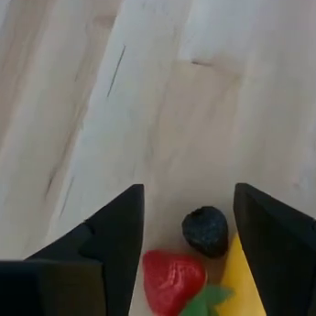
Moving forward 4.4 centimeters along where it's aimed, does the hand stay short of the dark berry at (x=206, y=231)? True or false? False.
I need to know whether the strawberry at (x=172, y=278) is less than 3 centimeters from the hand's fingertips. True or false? False.
